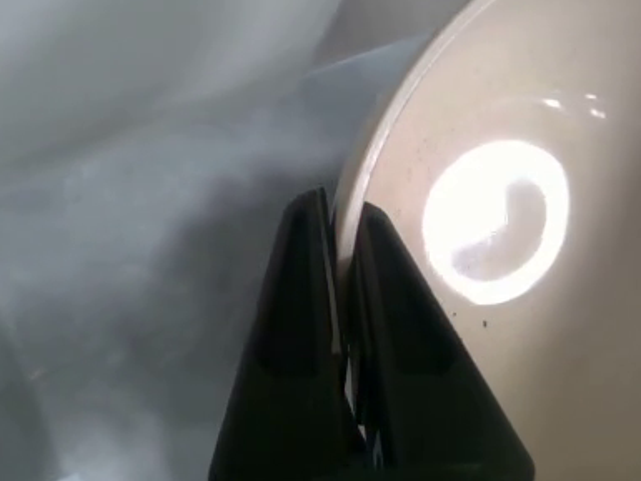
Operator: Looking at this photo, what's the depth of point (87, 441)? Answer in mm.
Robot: 719
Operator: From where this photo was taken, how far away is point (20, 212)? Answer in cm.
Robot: 67
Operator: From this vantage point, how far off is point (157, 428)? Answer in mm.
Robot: 741
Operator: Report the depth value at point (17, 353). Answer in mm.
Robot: 687
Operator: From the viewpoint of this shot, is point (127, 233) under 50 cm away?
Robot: No
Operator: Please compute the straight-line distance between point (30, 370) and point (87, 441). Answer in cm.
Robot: 12
